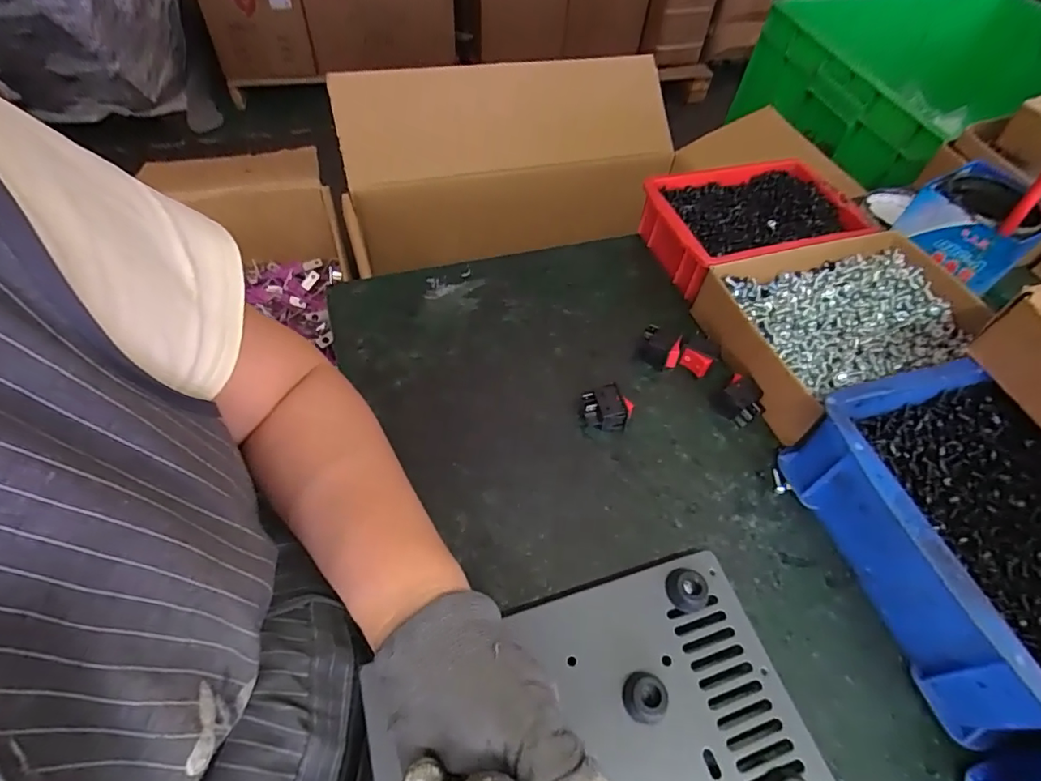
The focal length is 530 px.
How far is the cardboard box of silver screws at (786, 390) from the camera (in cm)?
46.5
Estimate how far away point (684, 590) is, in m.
0.322
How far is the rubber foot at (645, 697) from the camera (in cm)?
29.1
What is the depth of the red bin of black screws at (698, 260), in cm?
53.9
